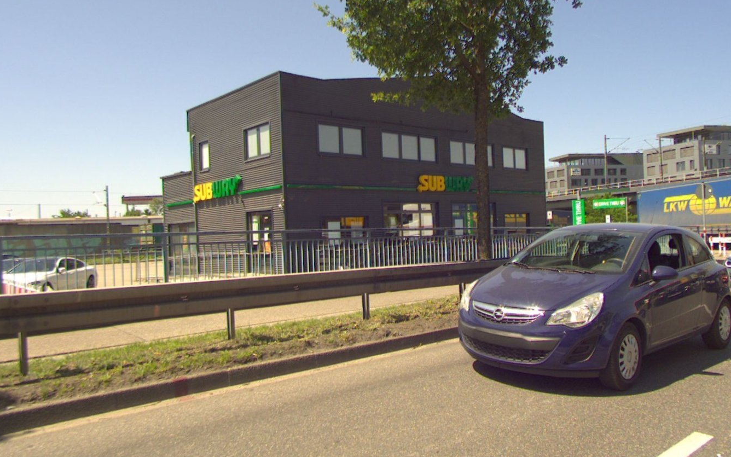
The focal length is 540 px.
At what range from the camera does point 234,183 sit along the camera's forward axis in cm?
2117

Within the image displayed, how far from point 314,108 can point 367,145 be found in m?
2.86

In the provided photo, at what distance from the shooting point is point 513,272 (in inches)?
224

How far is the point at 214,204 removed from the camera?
22.7 m

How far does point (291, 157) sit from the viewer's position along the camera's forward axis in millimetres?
19224

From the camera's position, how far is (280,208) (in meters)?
19.3

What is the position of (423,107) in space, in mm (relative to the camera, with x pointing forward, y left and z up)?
(10057, -1066, 2161)

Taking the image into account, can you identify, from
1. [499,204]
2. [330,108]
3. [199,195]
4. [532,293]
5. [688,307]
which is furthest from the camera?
[499,204]

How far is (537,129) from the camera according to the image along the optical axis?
1202 inches

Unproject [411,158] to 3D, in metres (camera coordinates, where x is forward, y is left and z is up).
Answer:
(23.59, -1.98, 2.92)

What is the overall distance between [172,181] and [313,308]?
19125 millimetres

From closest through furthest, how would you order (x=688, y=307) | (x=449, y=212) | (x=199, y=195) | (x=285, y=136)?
(x=688, y=307) → (x=285, y=136) → (x=199, y=195) → (x=449, y=212)

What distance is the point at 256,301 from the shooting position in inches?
230

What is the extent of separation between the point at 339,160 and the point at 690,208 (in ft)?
83.1

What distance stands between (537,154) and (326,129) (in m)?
14.9

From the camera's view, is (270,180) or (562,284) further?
(270,180)

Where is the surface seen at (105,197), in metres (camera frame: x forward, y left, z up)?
(55.90, 27.01, 3.14)

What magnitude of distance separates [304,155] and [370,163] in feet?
10.8

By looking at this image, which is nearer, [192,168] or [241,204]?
[241,204]

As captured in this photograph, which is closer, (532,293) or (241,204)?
(532,293)

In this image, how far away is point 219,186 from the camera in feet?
72.8

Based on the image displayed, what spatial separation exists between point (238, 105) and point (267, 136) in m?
2.04

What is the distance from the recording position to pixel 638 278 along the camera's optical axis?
512 cm
